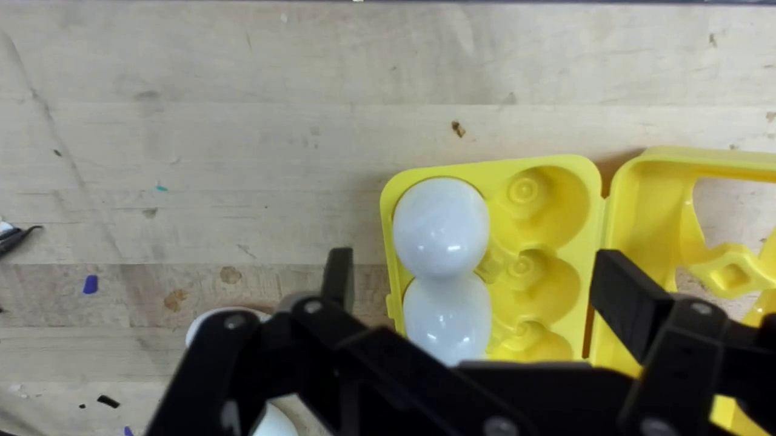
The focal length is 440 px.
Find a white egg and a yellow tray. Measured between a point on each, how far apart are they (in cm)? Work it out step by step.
White egg: pixel (445, 303), depth ≈ 20.9 cm
Yellow tray: pixel (553, 218), depth ≈ 22.6 cm
Offset across the image ≈ 7.0 cm
Depth offset = 22.6 − 20.9 = 1.7 cm
Total distance = √(offset across the image² + depth offset²) = √(7.0² + 1.7²) = 7.2 cm
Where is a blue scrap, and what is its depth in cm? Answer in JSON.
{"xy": [90, 285], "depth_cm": 26.0}
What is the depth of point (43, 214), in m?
0.240
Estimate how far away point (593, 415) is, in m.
0.084
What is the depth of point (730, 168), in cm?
18.1
